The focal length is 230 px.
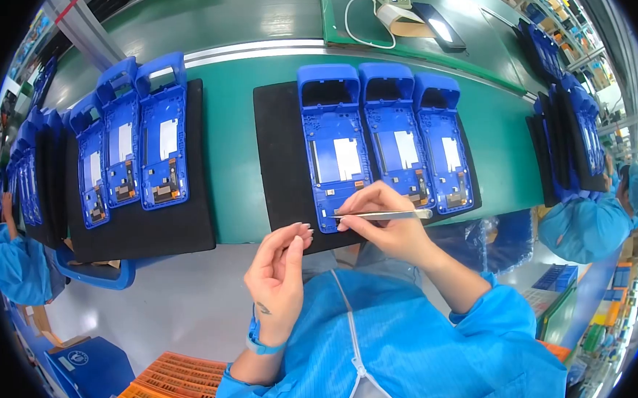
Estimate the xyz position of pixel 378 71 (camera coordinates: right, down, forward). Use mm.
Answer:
(82, -179, 269)

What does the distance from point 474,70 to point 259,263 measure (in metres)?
0.58

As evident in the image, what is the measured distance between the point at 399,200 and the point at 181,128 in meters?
0.29

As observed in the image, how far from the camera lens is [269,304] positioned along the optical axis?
208 millimetres

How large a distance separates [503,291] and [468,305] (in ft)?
0.20

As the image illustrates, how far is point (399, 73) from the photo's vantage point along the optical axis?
10.67 inches

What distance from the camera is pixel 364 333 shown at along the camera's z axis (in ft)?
0.81

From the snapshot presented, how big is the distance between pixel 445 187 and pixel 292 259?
0.809 feet

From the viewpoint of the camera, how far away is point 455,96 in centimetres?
29.5

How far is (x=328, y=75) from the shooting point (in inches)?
10.11

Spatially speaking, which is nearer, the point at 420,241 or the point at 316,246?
the point at 420,241

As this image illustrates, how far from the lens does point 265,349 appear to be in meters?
0.22

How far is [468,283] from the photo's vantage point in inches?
9.55

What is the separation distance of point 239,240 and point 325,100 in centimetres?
23.4

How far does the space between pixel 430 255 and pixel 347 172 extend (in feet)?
0.49

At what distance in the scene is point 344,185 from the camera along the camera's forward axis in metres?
0.29

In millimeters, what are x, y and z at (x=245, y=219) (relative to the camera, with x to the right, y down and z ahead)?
(-95, 26, 278)

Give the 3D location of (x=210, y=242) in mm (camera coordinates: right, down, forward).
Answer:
(-138, 55, 256)

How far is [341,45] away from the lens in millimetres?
322

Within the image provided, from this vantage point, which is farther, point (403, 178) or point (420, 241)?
point (403, 178)
